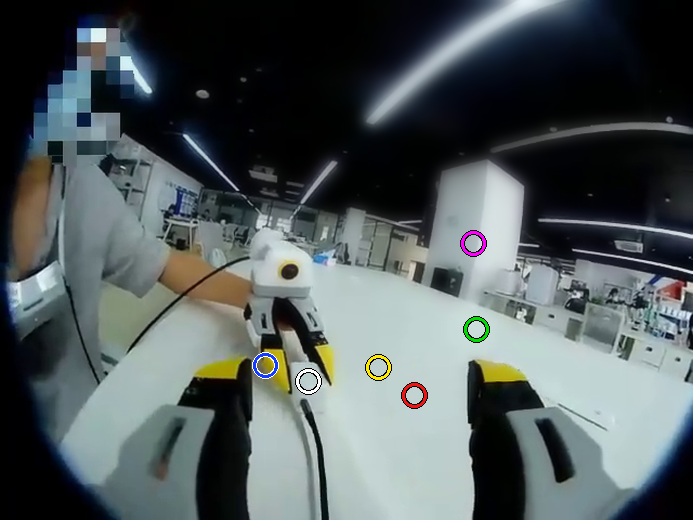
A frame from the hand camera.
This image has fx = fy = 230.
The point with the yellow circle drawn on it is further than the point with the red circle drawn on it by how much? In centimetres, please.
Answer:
approx. 6.8 centimetres
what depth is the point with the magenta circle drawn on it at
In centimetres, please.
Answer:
approx. 278.0 centimetres
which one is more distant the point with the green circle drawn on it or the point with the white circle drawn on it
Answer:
the point with the green circle drawn on it
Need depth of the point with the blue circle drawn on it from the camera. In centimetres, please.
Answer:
approx. 20.4 centimetres
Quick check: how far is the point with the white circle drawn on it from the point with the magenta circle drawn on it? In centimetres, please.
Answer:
approx. 305.2 centimetres
